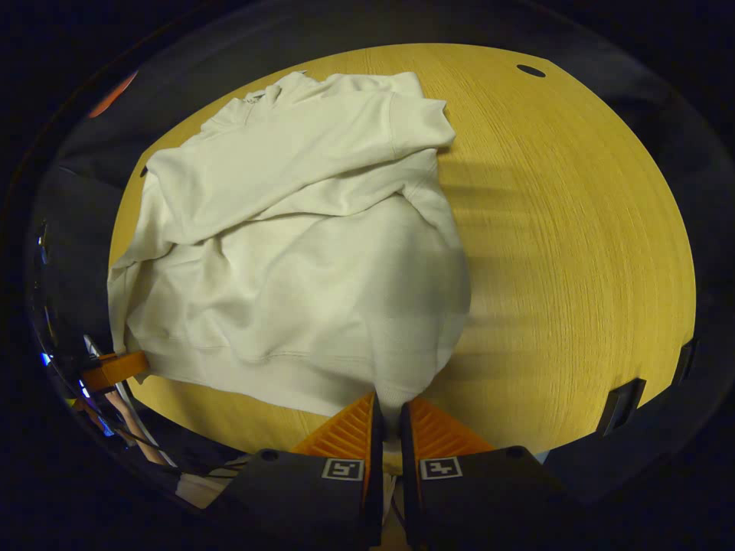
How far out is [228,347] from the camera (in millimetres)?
217

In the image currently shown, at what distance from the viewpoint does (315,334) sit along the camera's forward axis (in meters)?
0.19

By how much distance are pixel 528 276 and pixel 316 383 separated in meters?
0.21

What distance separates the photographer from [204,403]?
0.24 m

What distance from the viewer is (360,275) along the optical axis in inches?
7.32

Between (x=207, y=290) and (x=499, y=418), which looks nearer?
(x=499, y=418)

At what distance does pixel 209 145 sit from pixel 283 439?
0.48 metres

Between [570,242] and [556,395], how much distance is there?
17.0cm

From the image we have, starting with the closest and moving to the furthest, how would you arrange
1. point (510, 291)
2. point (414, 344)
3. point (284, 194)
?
point (414, 344) < point (510, 291) < point (284, 194)

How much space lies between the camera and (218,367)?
22.6 cm

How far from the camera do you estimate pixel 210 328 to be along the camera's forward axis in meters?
0.22

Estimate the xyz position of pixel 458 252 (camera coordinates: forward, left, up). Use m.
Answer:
(0.185, -0.073, 0.021)

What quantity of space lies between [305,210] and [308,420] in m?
0.23

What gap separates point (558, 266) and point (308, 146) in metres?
0.28

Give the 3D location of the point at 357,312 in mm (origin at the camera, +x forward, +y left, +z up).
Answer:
(180, 7, -31)

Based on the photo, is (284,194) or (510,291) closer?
(510,291)

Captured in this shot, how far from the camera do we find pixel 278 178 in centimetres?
22.3

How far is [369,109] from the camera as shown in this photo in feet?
0.69

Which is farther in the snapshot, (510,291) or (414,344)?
(510,291)

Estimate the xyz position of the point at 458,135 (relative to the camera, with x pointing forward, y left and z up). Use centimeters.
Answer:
(20.9, -9.2, 17.3)

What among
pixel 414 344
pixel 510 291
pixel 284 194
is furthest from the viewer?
pixel 284 194

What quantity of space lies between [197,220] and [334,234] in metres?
0.20

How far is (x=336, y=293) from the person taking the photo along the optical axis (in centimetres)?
19.0
